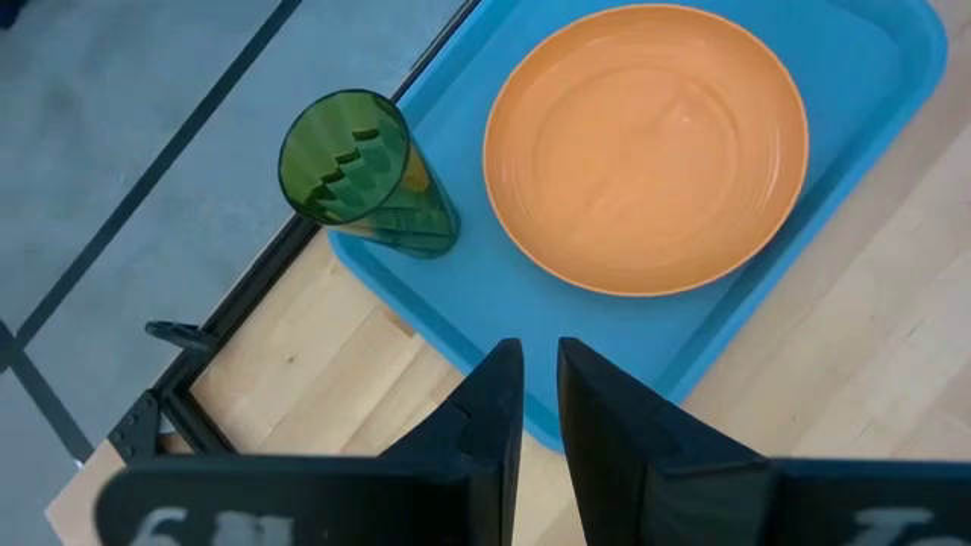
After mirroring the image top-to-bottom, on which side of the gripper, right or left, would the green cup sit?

left

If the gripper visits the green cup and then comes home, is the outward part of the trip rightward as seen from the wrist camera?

no

